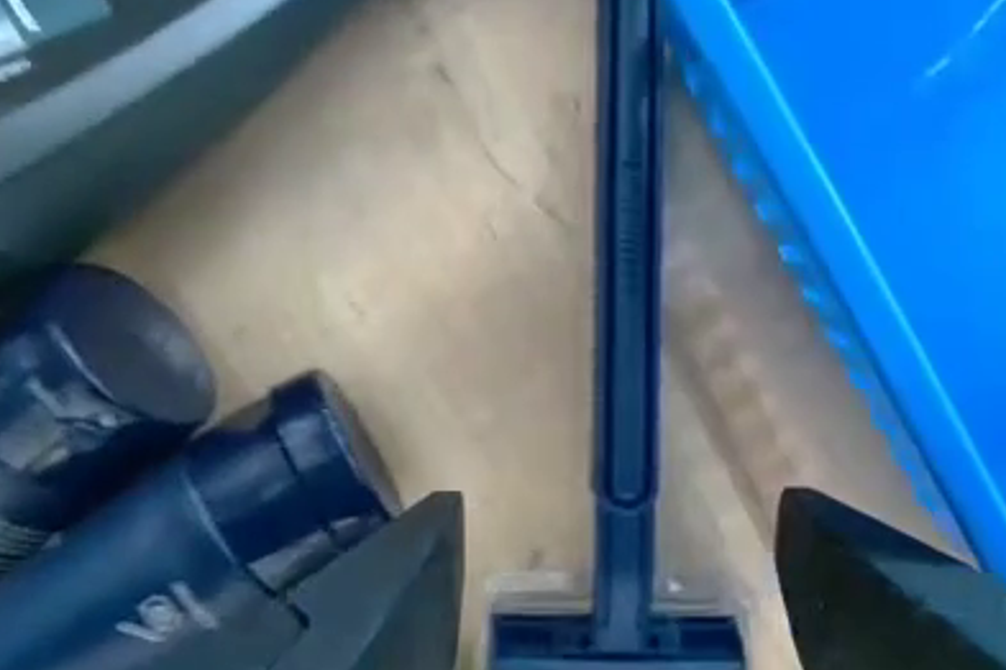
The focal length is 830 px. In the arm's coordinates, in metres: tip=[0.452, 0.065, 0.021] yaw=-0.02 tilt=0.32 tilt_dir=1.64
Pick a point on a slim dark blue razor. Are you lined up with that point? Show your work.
Slim dark blue razor: pixel (623, 425)
Going straight down, the gripper lands at: (640, 526)
Gap right in the image ≈ -0.002 m
Gap up in the image ≈ 0.015 m
Image right, in the arm's axes = (cos(yaw), sin(yaw)) = (cos(-0.02), sin(-0.02)) = (1.000, -0.020)
Image up, in the arm's axes = (-sin(yaw), cos(yaw)) = (0.020, 1.000)
Move = gap right × image right + gap up × image up = -0.002 × (1.000, -0.020) + 0.015 × (0.020, 1.000) = (-0.002, 0.015) m
Target = tip + move = (0.452, 0.065) + (-0.002, 0.015) = (0.450, 0.080) m
Length of the move = √((-0.002)² + 0.015²) = 0.015 m
Lined up (within 0.02 m)? 0.015 < 0.02, so yes
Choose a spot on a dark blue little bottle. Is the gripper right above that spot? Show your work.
Dark blue little bottle: pixel (129, 515)
Going straight down, the gripper lands at: (640, 526)
Gap right in the image ≈ -0.069 m
Gap up in the image ≈ 0.004 m
Image right, in the arm's axes = (cos(yaw), sin(yaw)) = (cos(-0.02), sin(-0.02)) = (1.000, -0.020)
Image up, in the arm's axes = (-sin(yaw), cos(yaw)) = (0.020, 1.000)
Move = gap right × image right + gap up × image up = -0.069 × (1.000, -0.020) + 0.004 × (0.020, 1.000) = (-0.069, 0.005) m
Target = tip + move = (0.452, 0.065) + (-0.069, 0.005) = (0.383, 0.070) m
Length of the move = √((-0.069)² + 0.005²) = 0.069 m
Lined up (within 0.02 m)? 0.069 ≥ 0.02, so no
